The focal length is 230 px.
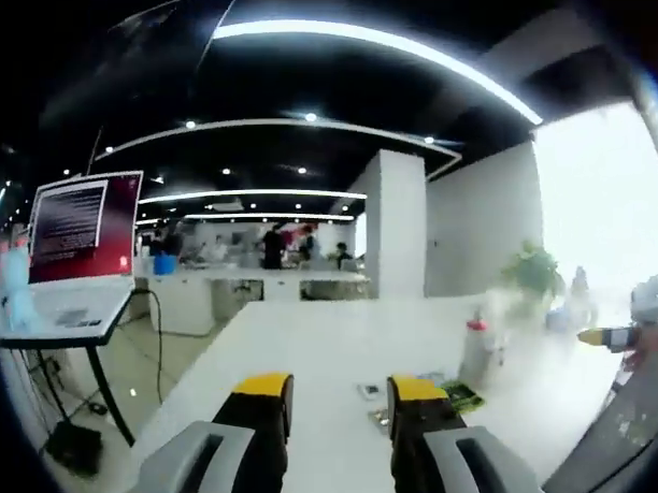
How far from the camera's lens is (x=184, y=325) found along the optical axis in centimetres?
224.0

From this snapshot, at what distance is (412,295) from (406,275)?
301 millimetres

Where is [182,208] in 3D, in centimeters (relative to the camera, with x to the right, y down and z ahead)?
(-384.9, -109.3, 505.3)

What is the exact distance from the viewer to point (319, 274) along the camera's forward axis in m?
3.03

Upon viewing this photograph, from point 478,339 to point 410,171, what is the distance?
119.54 inches

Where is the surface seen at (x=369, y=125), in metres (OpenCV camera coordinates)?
(0.495, -1.601, 2.646)

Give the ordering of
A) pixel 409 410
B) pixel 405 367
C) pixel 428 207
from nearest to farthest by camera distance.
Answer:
pixel 409 410 < pixel 405 367 < pixel 428 207

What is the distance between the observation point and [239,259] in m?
5.24

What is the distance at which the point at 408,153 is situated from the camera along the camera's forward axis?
136.15 inches

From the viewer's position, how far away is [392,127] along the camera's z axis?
8.500ft

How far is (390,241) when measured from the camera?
2900 millimetres

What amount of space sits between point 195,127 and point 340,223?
3.63 meters

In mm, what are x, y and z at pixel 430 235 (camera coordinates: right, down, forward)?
(1771, -219, 3725)

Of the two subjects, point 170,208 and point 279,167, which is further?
point 170,208

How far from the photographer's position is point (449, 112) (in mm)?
2017

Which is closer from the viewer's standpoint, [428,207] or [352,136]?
[352,136]

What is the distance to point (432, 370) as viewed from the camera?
0.41 metres

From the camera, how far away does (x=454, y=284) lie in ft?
9.82

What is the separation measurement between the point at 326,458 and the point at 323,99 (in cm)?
284.1

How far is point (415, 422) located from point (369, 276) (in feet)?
10.63

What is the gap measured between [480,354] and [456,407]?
110mm

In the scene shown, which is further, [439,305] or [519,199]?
[519,199]

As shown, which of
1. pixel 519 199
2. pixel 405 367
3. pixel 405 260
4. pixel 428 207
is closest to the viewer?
pixel 405 367
